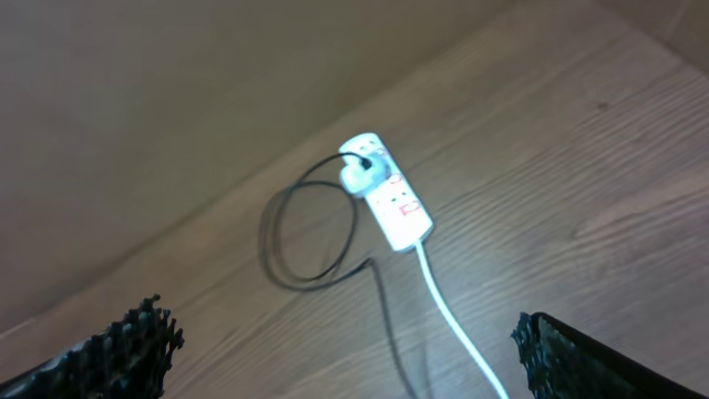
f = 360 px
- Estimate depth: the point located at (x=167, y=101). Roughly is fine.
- Around 51 centimeters
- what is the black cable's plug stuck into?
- the plug is in the white power strip.
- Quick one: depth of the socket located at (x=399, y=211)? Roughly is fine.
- Around 54 centimeters
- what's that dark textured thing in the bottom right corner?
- it's one of the gripper's fingers, black with a bumpy tip.
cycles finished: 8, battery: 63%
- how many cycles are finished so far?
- 8 cycles are finished.
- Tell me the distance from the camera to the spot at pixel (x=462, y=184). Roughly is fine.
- Around 54 centimeters
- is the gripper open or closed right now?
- it's open, with a wide gap between the two fingers.
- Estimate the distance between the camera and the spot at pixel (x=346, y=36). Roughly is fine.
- Around 54 centimeters
